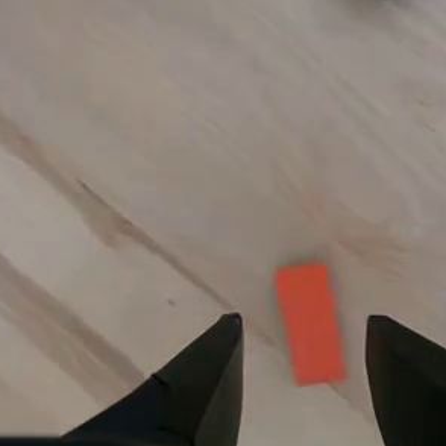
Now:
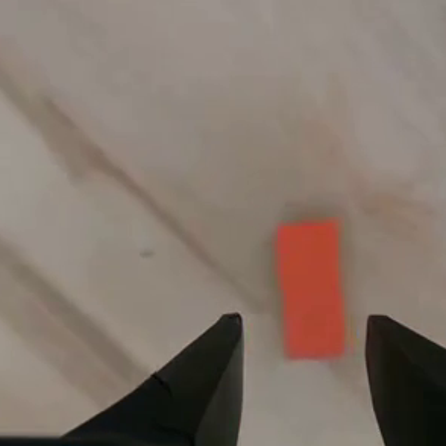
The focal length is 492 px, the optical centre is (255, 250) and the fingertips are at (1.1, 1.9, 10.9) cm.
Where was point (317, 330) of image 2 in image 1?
[320, 357]
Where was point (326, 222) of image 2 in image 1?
[318, 263]
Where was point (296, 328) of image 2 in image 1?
[302, 356]
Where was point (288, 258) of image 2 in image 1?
[288, 298]
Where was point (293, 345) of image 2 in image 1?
[301, 371]
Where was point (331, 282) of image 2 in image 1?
[326, 316]
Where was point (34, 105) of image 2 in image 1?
[73, 190]
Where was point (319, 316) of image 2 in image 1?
[319, 345]
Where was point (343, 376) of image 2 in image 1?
[347, 397]
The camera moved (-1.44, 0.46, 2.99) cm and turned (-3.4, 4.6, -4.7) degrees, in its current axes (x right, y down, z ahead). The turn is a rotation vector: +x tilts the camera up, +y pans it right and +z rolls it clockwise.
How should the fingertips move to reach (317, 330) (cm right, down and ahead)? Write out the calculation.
Same point in image 1: (320, 357)
Lens distortion: small
Without the rotation = (320, 357) rotated by (3.4, -4.6, 4.7) degrees = (272, 329)
Disparity in x = 272 - 317 = -45 px
Pixels from centre = 272 - 255 = 17 px
Depth = (focal length * move right - pixels from centre * move ahead) / disparity = (492 * (-1.44) - 17 * 2.99) / (-45) = (-708.48 - 50.83) / (-45) = -759.31 / (-45) = 16.9 cm
Right of the camera = (x - centre x) * depth / focal length = (317 - 255) * 16.9 / 492 = 2.1 cm
Down from the camera = (y - centre y) * depth / focal length = (330 - 250) * 16.9 / 492 = 2.7 cm
From the fingertips = (right, down, depth) - fingertips = (2.1, 2.7, 16.9) - (1.1, 1.9, 10.9) = (1.0, 0.8, 6.0) cm
Is that point where the fingertips would close? no
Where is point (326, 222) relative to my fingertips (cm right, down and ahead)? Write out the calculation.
Same point in image 1: (318, 263)
Lens distortion: small
Without the rotation = (318, 263) rotated by (3.4, -4.6, 4.7) degrees = (278, 237)
Disparity in x = 278 - 326 = -48 px
Pixels from centre = 278 - 255 = 23 px
Depth = (focal length * move right - pixels from centre * move ahead) / disparity = (492 * (-1.44) - 23 * 2.99) / (-48) = (-708.48 - 68.77) / (-48) = -777.25 / (-48) = 16.2 cm
Right of the camera = (x - centre x) * depth / focal length = (326 - 255) * 16.2 / 492 = 2.3 cm
Down from the camera = (y - centre y) * depth / focal length = (222 - 250) * 16.2 / 492 = -0.9 cm
From the fingertips = (right, down, depth) - fingertips = (2.3, -0.9, 16.2) - (1.1, 1.9, 10.9) = (1.2, -2.8, 5.3) cm
Is that point where the fingertips would close? no
